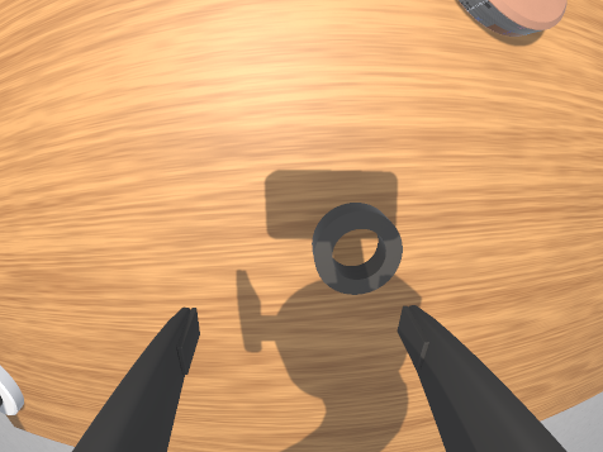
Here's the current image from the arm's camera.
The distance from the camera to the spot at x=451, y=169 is 19 centimetres.
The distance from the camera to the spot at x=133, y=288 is 21 centimetres.
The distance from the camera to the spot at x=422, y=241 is 21 centimetres.
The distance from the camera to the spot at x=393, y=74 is 17 centimetres.
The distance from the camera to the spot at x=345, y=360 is 24 centimetres.
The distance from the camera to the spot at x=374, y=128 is 18 centimetres.
